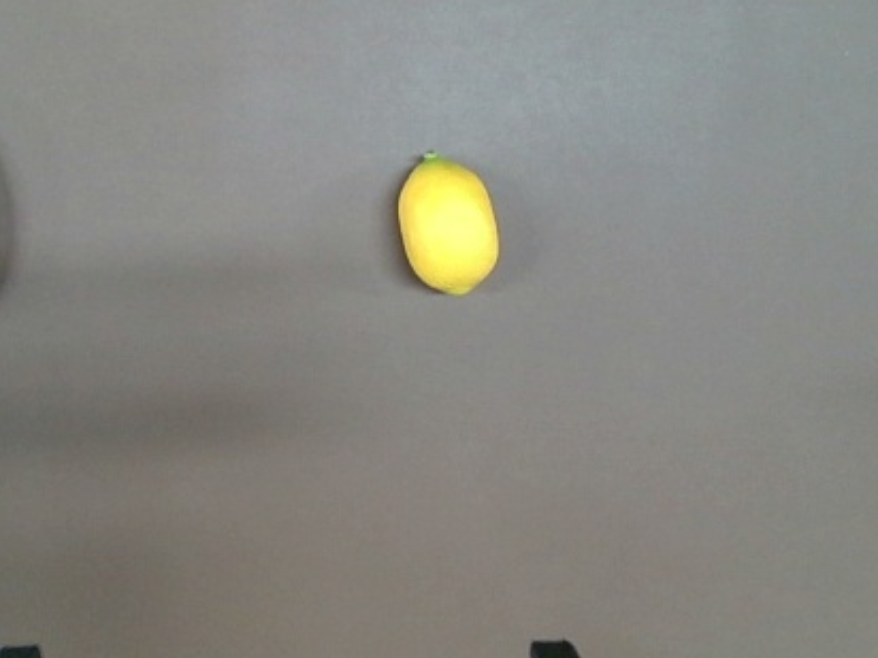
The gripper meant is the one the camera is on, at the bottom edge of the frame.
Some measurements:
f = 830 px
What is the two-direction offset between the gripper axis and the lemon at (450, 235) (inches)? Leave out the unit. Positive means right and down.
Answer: 3.1, -3.6
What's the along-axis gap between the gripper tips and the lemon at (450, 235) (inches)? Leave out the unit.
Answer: 14.1
